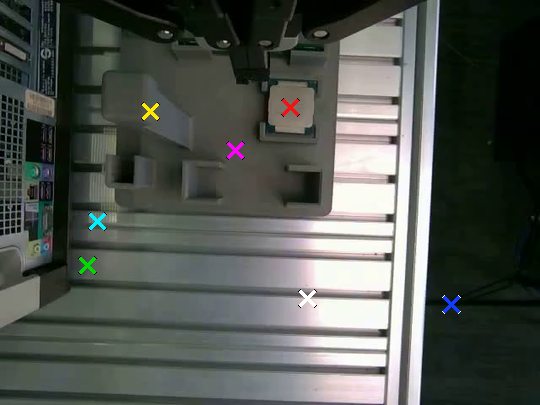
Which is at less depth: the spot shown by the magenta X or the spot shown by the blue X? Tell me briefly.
The spot shown by the magenta X.
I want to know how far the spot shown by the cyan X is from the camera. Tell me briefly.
Around 34.2 centimeters.
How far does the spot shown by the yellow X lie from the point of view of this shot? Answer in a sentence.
I'd estimate 20.0 centimeters.
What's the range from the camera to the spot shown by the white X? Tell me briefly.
Maybe 34.5 centimeters.
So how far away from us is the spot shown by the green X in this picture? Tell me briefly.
Somewhere near 34.3 centimeters.
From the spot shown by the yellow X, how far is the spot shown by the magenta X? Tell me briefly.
Around 13.8 centimeters.
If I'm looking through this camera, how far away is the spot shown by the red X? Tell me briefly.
About 31.8 centimeters from the camera.
